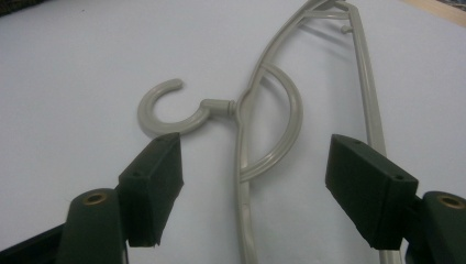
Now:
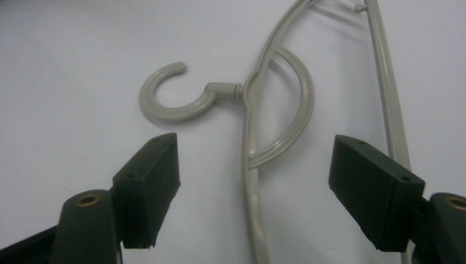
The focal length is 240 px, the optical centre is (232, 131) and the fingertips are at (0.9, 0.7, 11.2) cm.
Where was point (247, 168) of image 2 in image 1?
[239, 182]
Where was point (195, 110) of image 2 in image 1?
[190, 125]
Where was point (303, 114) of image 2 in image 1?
[293, 128]
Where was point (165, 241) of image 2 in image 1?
[162, 250]
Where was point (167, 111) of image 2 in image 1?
[164, 126]
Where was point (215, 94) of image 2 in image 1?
[210, 110]
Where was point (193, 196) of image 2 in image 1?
[189, 207]
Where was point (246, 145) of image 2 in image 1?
[239, 159]
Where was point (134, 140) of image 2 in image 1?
[132, 153]
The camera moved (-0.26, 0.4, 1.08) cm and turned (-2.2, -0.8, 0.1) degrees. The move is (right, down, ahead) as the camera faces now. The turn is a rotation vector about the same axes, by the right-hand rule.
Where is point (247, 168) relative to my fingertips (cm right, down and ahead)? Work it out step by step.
Same point in image 1: (239, 182)
Lens distortion: small
Without the rotation = (239, 182) rotated by (2.2, 0.8, -0.1) degrees = (242, 172)
Disparity in x = 242 - 247 = -5 px, too small to triangulate
Depth by eye ~ 15.1 cm
Right of the camera = (x - centre x) * depth / focal length = (247 - 232) * 15.1 / 240 = 0.9 cm
Down from the camera = (y - centre y) * depth / focal length = (168 - 131) * 15.1 / 240 = 2.3 cm
From the fingertips = (right, down, depth) - fingertips = (0.9, 2.3, 15.1) - (0.9, 0.7, 11.2) = (0.0, 1.6, 3.9) cm
Would closing now pinch that exact spot? no
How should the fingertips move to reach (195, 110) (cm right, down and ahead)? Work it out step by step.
Same point in image 1: (190, 125)
Lens distortion: small
Without the rotation = (190, 125) rotated by (2.2, 0.8, -0.1) degrees = (193, 116)
Disparity in y = 116 - 110 = 6 px, too small to triangulate
Depth by eye ~ 18.1 cm
Right of the camera = (x - centre x) * depth / focal length = (195 - 232) * 18.1 / 240 = -2.8 cm
Down from the camera = (y - centre y) * depth / focal length = (110 - 131) * 18.1 / 240 = -1.6 cm
From the fingertips = (right, down, depth) - fingertips = (-2.8, -1.6, 18.1) - (0.9, 0.7, 11.2) = (-3.7, -2.3, 6.9) cm
Would closing now pinch that exact spot? no
